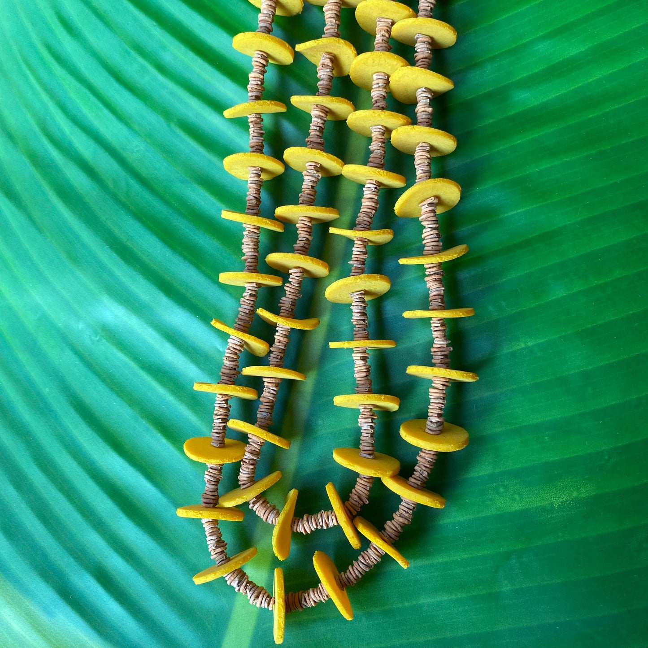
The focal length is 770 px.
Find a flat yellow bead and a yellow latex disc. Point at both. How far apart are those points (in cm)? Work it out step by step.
Flat yellow bead: pixel (284, 527), depth ≈ 27.3 cm
Yellow latex disc: pixel (426, 192), depth ≈ 26.5 cm
Gap across the image ≈ 12.6 cm
Depth gap = 27.3 - 26.5 = 0.8 cm
Straight-line distance = sqrt(gap across the image^2 + depth gap^2) = sqrt(12.6^2 + 0.8^2) = 12.6 cm
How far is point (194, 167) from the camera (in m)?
0.316
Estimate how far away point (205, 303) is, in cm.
30.9
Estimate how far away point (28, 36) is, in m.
0.338
